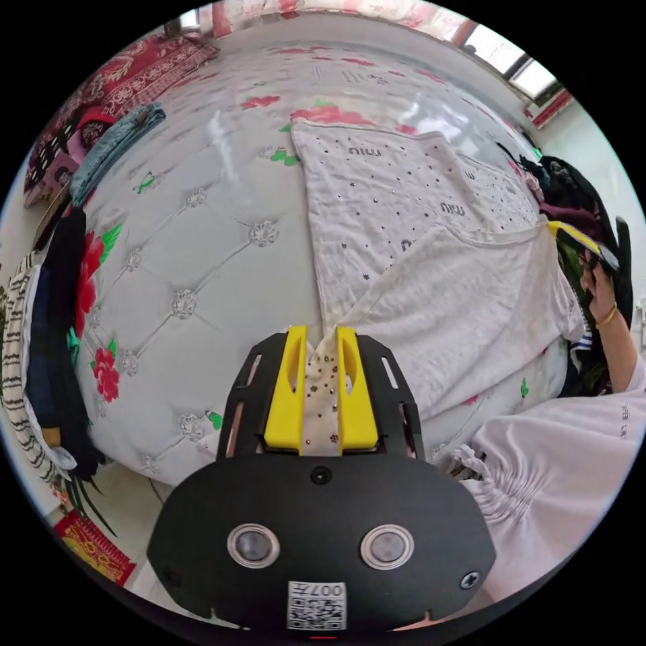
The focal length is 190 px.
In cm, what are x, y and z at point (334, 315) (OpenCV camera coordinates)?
(0.9, -1.2, 19.3)

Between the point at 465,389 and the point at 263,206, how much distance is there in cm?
34.8

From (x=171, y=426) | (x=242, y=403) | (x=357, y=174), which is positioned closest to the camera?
(x=242, y=403)

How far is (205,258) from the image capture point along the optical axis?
0.186m

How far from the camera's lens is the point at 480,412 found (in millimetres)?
205

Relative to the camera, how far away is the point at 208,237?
0.615 feet

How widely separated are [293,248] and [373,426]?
0.620 ft

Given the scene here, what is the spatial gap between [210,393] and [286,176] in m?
0.283

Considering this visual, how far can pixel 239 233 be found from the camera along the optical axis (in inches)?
7.54

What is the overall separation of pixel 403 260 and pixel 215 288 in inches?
8.52

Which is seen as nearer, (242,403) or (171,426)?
(242,403)

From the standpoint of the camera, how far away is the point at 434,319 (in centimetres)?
20.7

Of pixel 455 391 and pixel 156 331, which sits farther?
pixel 455 391

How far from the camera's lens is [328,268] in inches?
7.73

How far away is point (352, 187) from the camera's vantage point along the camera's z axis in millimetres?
208

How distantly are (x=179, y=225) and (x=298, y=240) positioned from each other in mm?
167

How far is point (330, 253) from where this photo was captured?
19.7 centimetres

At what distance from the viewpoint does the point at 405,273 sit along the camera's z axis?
0.203 meters

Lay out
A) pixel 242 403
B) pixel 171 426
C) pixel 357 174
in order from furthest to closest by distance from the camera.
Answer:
pixel 357 174
pixel 171 426
pixel 242 403

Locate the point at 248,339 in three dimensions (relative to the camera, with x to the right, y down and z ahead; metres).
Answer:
(-0.079, 0.012, 0.187)

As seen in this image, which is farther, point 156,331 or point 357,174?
point 357,174

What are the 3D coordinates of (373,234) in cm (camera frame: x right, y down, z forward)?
(5.7, -11.1, 20.5)

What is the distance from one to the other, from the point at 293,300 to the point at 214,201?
176 mm
